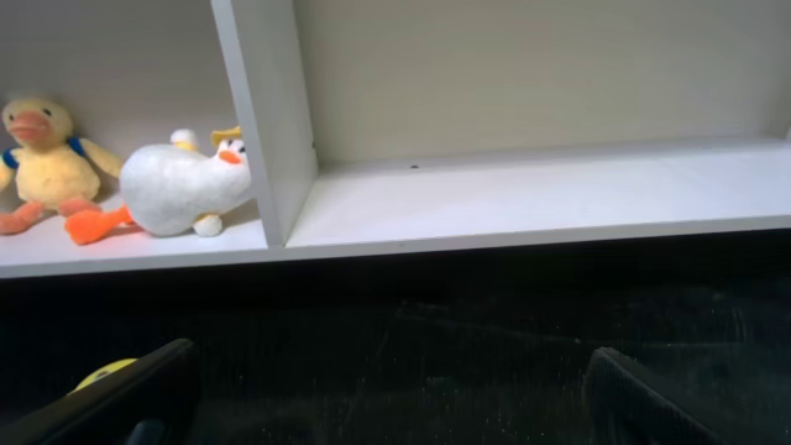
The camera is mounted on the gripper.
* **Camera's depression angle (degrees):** 28°
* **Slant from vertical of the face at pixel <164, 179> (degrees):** 31°
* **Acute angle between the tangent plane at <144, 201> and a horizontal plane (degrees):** 85°
